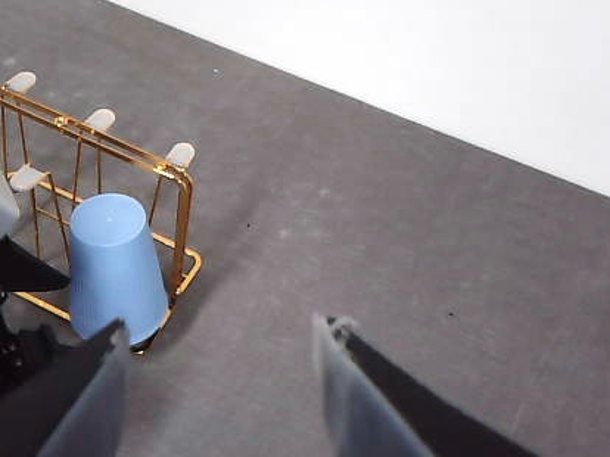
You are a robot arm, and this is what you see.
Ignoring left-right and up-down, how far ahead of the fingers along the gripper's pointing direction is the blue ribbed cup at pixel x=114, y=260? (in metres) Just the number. 0.32
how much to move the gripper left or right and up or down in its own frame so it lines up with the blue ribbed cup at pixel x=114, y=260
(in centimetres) left: 9, down: 14
